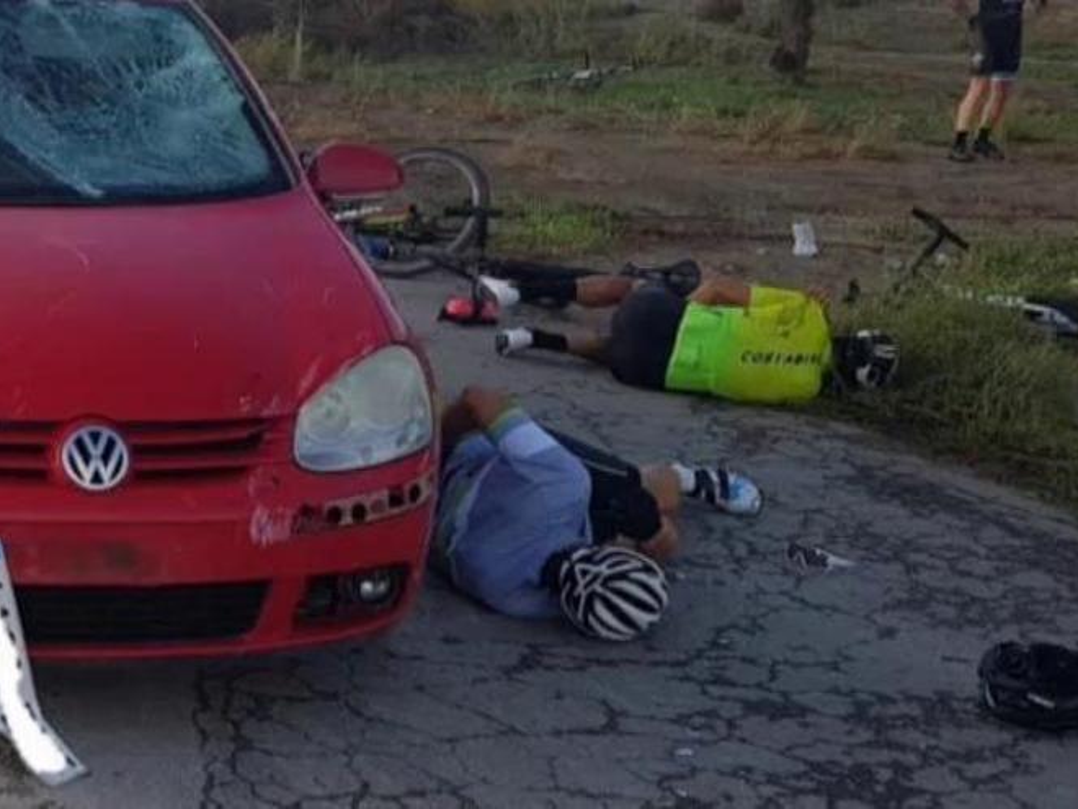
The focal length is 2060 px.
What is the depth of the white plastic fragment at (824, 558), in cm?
589.1
